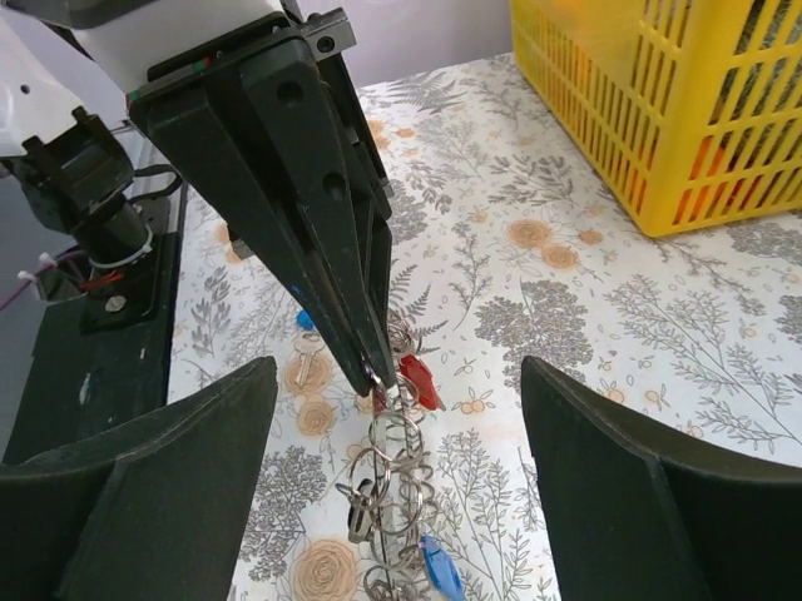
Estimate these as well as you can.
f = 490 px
Distance from the end of the fingers to the blue tag near 444,575, please. Measure in centimetres. Tell me briefly.
Answer: Close to 18.5 centimetres.
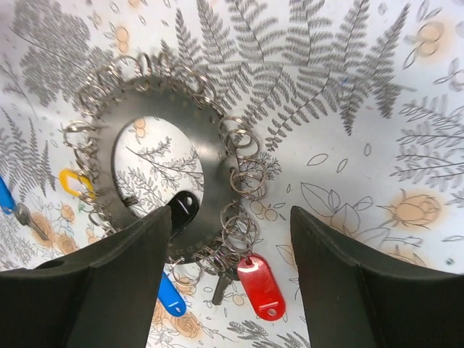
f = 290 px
Distance from the end of the fingers to the blue key near 170,297, please. Measure in centimetres. Tell me briefly.
Answer: Close to 13.1 centimetres.
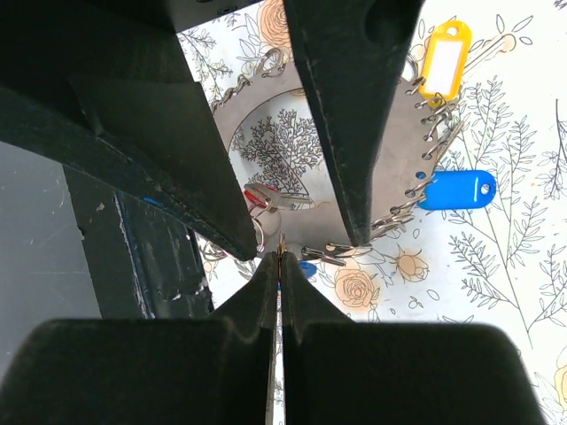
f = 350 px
Distance from the end of the fingers to the blue-capped key near 455,189, please. Measure in centimetres. Tell me briefly.
Answer: Close to 10.9 centimetres.
